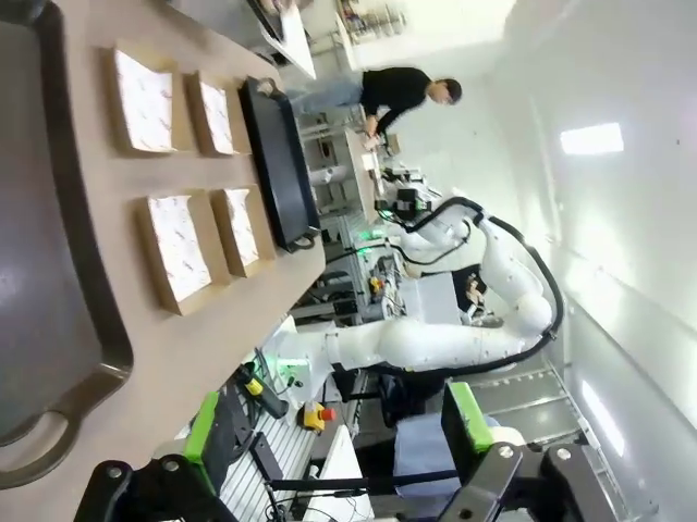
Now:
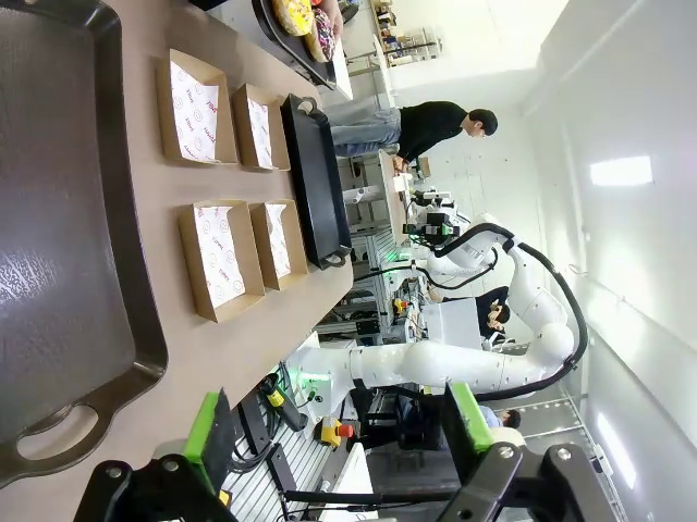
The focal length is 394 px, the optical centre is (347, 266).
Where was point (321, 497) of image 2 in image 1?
[309, 484]
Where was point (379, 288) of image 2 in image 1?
[354, 268]
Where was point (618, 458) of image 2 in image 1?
[605, 426]
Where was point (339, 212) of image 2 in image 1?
[305, 194]
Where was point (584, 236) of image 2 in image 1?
[557, 206]
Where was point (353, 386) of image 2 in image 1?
[332, 369]
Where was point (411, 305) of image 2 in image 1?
[387, 282]
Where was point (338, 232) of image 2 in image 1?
[306, 214]
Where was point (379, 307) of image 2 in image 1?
[355, 286]
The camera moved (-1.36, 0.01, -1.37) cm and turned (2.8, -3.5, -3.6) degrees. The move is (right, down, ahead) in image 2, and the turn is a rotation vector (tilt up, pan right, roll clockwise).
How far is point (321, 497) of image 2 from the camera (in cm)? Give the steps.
Same point in image 1: (309, 484)
Lens distortion: too large to triangulate
Estimated depth ≈ 67.1 cm
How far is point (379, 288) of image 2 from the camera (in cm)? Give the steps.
Same point in image 1: (354, 268)
Lens distortion: small
Without the rotation = (354, 268) rotated by (-2.8, 3.5, 3.6) degrees = (377, 288)
Shift in x = 377 − 379 = -2 px, too small to triangulate
Estimated depth ≈ 245.8 cm
